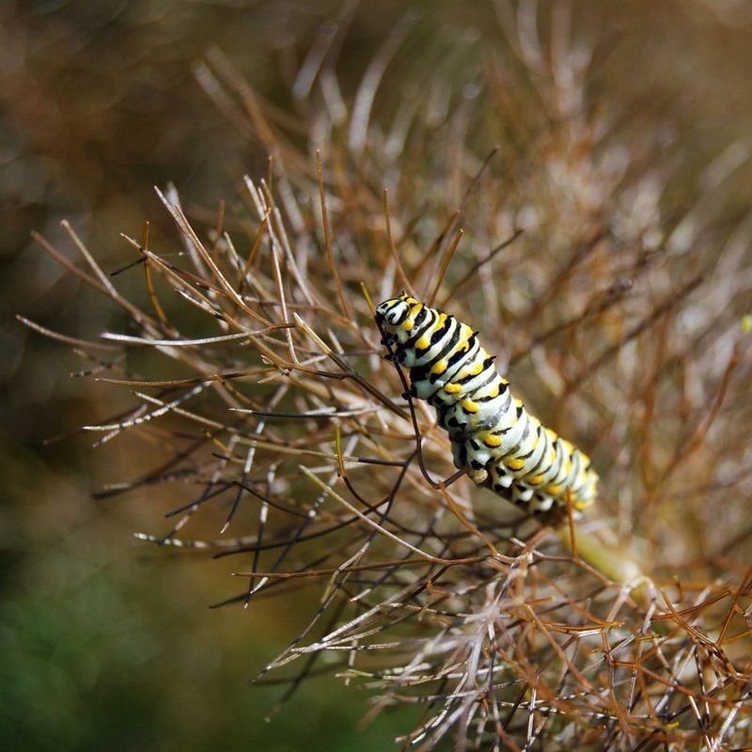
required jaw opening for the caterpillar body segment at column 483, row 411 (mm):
9
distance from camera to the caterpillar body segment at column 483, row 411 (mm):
140
